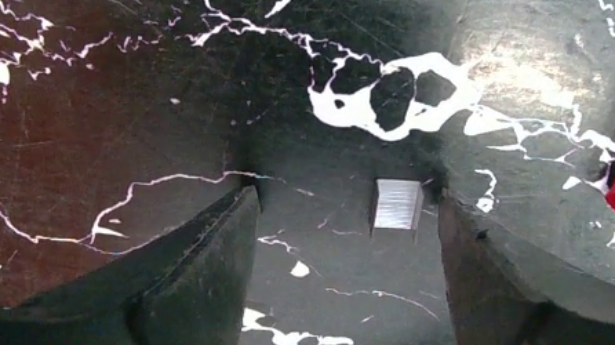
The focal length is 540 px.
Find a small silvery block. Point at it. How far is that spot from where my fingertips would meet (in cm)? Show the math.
Where the fingertips would meet: at (346, 203), depth ≈ 14.9 cm
Small silvery block: at (397, 207), depth ≈ 15.4 cm
Ahead = object depth - fingertip depth = 15.4 - 14.9 = 0.5 cm
Right of the fingertips ≈ 1.5 cm
Down from the fingertips ≈ 0.2 cm
Distance = sqrt(ahead^2 + right^2 + down^2) = sqrt(0.5^2 + 1.5^2 + 0.2^2) = 1.6 cm
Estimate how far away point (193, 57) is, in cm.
13.2
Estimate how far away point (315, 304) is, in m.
0.171
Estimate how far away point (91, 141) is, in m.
0.142
